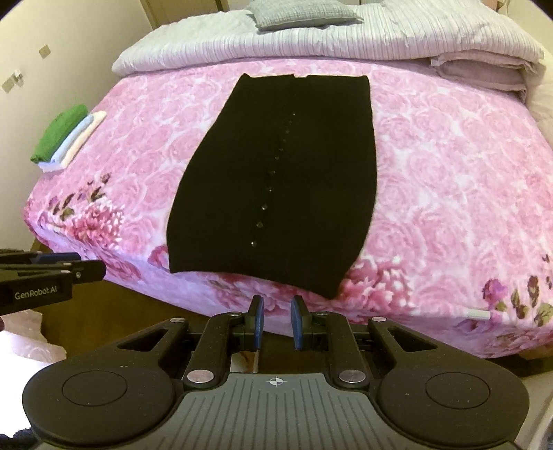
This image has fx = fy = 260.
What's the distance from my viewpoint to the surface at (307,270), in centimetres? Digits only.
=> 40.9
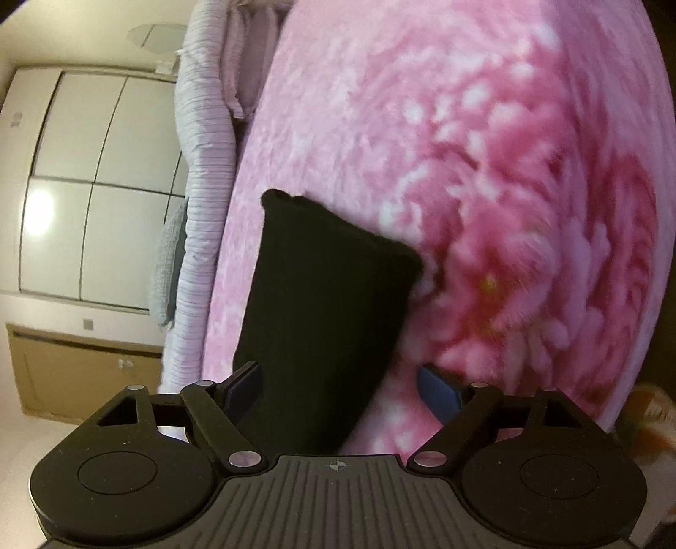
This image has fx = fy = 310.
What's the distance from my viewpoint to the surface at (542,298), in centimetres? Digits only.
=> 11.6
